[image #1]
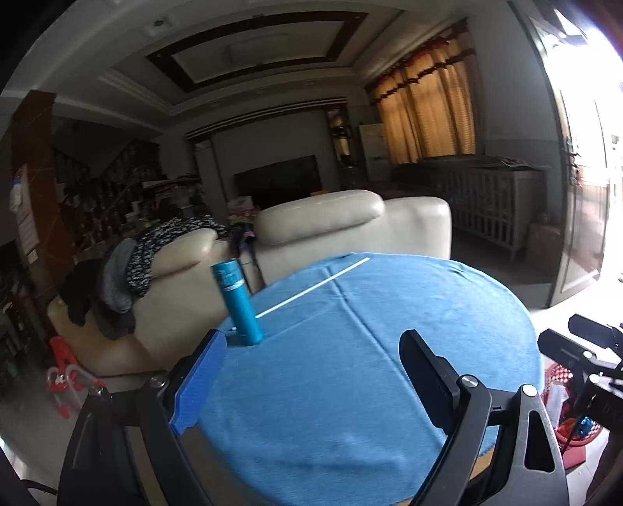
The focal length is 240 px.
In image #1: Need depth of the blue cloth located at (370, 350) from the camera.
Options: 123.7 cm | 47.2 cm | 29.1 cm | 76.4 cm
47.2 cm
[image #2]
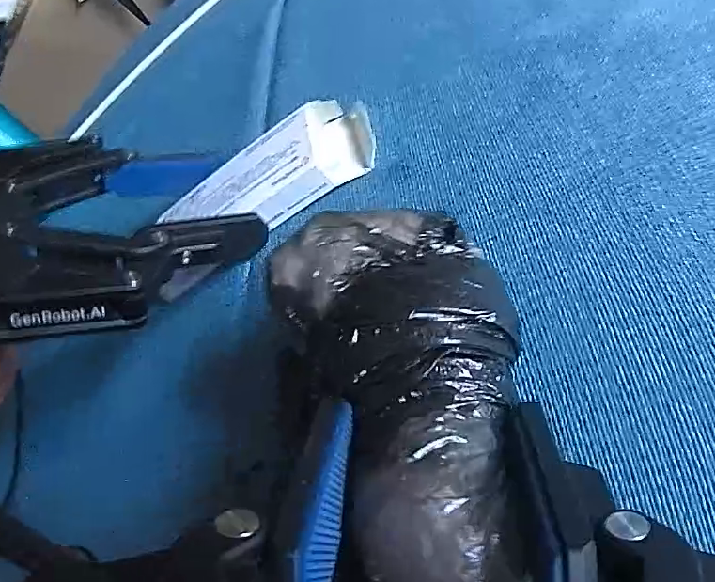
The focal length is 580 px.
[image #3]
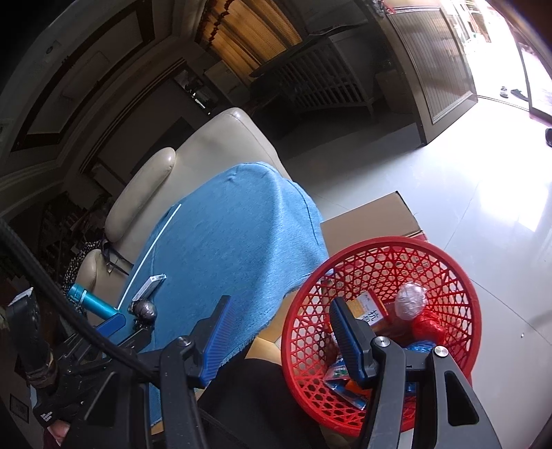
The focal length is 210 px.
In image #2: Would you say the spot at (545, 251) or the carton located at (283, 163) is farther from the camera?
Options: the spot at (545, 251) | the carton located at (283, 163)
the carton located at (283, 163)
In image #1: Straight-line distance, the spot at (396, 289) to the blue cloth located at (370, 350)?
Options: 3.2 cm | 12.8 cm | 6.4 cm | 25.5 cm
25.5 cm
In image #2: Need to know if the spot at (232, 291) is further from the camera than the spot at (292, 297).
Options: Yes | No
Yes
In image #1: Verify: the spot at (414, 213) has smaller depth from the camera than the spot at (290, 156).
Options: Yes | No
Yes
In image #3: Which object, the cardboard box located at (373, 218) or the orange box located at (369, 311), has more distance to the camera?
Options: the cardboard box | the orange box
the cardboard box
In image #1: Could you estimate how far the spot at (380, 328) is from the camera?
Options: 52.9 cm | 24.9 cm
52.9 cm
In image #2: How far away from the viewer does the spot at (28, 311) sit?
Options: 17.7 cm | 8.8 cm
17.7 cm
